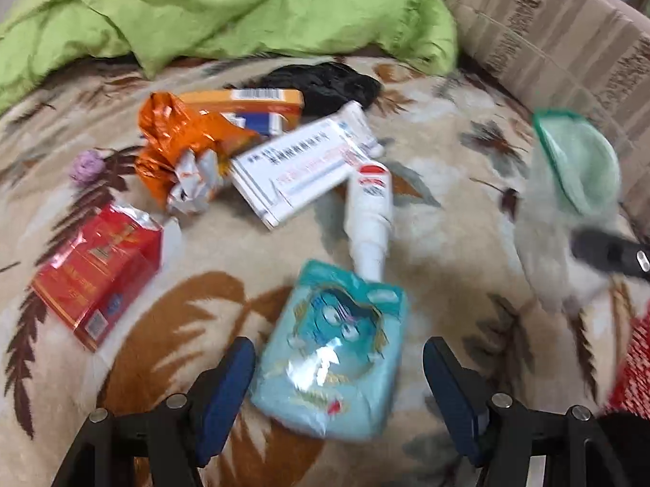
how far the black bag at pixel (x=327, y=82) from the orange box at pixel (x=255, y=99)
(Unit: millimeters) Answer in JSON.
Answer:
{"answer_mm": 91}
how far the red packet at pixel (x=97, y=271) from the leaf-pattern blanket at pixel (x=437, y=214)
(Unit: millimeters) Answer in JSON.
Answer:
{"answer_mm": 231}
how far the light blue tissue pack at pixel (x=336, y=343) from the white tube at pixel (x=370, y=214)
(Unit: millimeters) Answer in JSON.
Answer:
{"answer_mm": 87}
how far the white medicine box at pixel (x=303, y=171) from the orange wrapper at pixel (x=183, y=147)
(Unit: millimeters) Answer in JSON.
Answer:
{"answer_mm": 83}
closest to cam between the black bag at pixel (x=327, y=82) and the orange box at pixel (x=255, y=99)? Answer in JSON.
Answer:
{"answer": "orange box"}
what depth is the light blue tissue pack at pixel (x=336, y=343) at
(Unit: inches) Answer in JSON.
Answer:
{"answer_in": 5}
